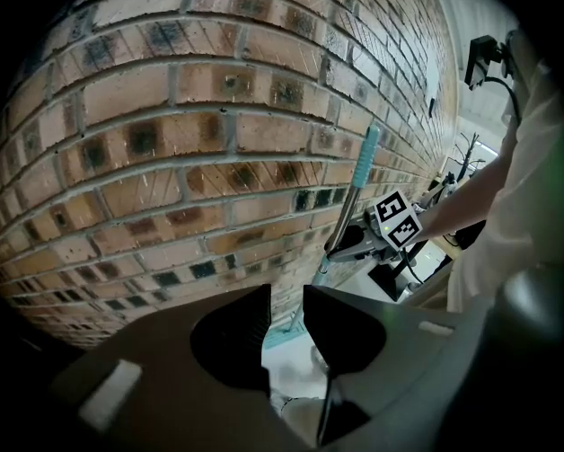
Along the viewing direction, how far away is pixel [368, 206] (m)? Just the number.
Answer: 0.480
Please report the distance between the lens and pixel [306, 163]. Answer in m. Just the number.
Answer: 0.225
How much distance separates the camera from pixel [351, 163] (m)? Just the number.
Answer: 0.281
What is the distance between the camera and pixel [277, 196] (m)? Just the number.
Answer: 0.238
Give me the range from the camera to pixel [269, 245]. Answer in m. Just the number.
Answer: 0.313
What is the true 3D distance from pixel [277, 196] to pixel [269, 245] (m)? Just the number.
Answer: 0.126
